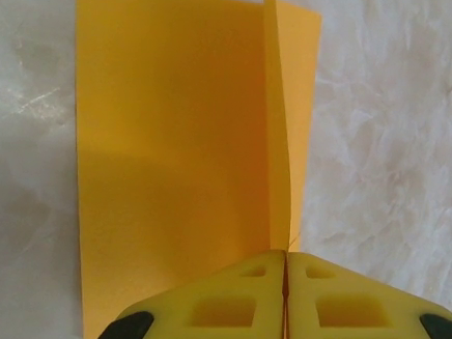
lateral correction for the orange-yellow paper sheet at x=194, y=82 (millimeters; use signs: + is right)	-28
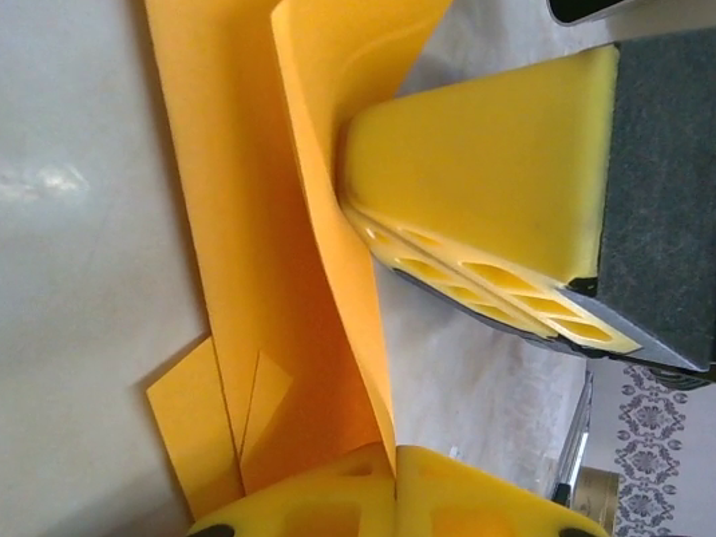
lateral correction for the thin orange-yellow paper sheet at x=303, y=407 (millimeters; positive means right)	-16
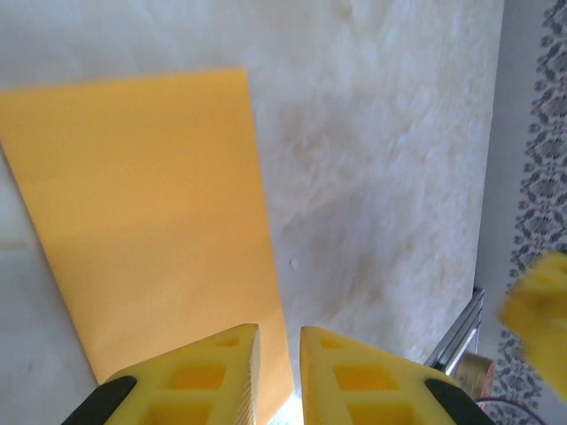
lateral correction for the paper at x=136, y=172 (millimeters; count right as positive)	-54
